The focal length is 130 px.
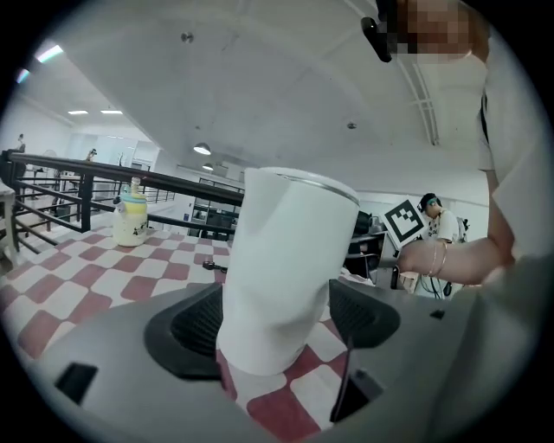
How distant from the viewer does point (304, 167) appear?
520.6 centimetres

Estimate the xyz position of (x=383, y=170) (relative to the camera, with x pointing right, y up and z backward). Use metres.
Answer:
(2.869, 1.328, -2.819)

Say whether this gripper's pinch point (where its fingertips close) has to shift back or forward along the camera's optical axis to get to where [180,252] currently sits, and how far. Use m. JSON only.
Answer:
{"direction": "forward", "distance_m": 0.272}

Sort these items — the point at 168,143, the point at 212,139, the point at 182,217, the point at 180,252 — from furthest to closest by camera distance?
the point at 182,217 > the point at 212,139 > the point at 168,143 > the point at 180,252

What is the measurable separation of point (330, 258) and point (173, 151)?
5.936 m

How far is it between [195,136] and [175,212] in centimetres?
421.0

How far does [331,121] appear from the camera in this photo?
2.614 metres

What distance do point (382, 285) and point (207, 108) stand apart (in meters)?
4.541

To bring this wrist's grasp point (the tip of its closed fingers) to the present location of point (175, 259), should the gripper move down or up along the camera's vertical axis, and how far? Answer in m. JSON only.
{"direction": "down", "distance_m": 0.067}

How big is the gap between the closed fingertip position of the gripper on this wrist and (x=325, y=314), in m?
0.272

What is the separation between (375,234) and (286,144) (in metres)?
4.636

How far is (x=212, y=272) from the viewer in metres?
0.343

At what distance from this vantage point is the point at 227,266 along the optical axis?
0.399 metres

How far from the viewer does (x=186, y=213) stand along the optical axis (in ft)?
21.205

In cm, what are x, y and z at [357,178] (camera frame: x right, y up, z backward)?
(241.8, 125.9, -350.7)

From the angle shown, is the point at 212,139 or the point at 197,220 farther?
the point at 197,220

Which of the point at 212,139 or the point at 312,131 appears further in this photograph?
the point at 212,139

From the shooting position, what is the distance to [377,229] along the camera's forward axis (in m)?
0.194

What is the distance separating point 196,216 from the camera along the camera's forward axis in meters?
6.958

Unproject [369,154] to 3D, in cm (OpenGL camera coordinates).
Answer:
(275.0, 197.1, -319.5)

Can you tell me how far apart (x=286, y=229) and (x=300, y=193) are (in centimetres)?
2.5

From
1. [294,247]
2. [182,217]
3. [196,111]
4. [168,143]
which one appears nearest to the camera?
[294,247]

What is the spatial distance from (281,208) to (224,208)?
8.011 meters

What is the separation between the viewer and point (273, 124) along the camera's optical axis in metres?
3.200

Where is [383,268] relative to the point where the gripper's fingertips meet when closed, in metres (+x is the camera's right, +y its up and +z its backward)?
(0.169, -0.028, -0.066)

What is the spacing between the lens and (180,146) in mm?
3970

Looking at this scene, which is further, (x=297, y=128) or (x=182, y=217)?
(x=182, y=217)
